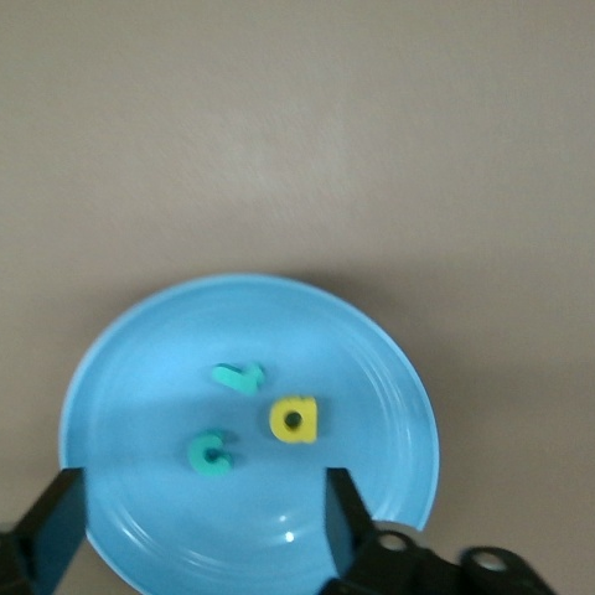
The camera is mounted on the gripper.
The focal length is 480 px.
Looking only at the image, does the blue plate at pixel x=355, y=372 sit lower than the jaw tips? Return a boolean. False.
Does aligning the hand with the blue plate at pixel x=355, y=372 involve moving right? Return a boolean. True
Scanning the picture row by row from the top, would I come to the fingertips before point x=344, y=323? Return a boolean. False.
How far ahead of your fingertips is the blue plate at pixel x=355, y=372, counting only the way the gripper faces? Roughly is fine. 4 inches ahead.
